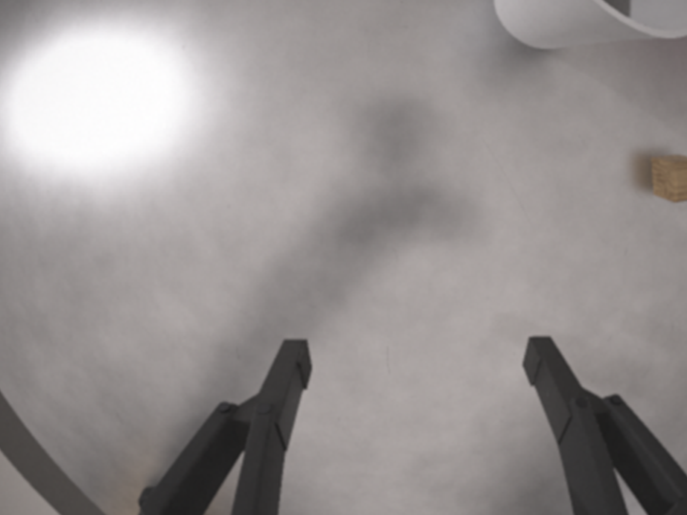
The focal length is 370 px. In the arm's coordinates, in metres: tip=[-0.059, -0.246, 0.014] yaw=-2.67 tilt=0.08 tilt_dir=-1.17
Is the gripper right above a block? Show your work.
Block: pixel (677, 177)
Where the gripper would land: (409, 268)
Error right in the image ~ 0.178 m
Error up in the image ~ 0.079 m
Image right, in the arm's axes = (cos(yaw), sin(yaw)) = (cos(-2.67), sin(-2.67)) = (-0.891, -0.454)
Image up, in the arm's axes = (-sin(yaw), cos(yaw)) = (0.454, -0.891)
Move = error right * image right + error up * image up = 0.178 * (-0.891, -0.454) + 0.079 * (0.454, -0.891) = (-0.123, -0.151) m
Goal = tip + move = (-0.059, -0.246) + (-0.123, -0.151) = (-0.182, -0.397) m
Distance to move = sqrt((-0.123)**2 + (-0.151)**2) = 0.195 m
Lined up (within 0.02 m)? 0.195 >= 0.02, so no
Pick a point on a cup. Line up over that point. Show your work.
Cup: pixel (573, 12)
Where the gripper would land: (409, 268)
Error right in the image ~ 0.063 m
Error up in the image ~ 0.145 m
Image right, in the arm's axes = (cos(yaw), sin(yaw)) = (cos(-2.67), sin(-2.67)) = (-0.891, -0.454)
Image up, in the arm's axes = (-sin(yaw), cos(yaw)) = (0.454, -0.891)
Move = error right * image right + error up * image up = 0.063 * (-0.891, -0.454) + 0.145 * (0.454, -0.891) = (0.010, -0.158) m
Goal = tip + move = (-0.059, -0.246) + (0.010, -0.158) = (-0.049, -0.404) m
Distance to move = sqrt(0.010**2 + (-0.158)**2) = 0.158 m
Lined up before moving (within 0.02 m)? 0.158 >= 0.02, so no
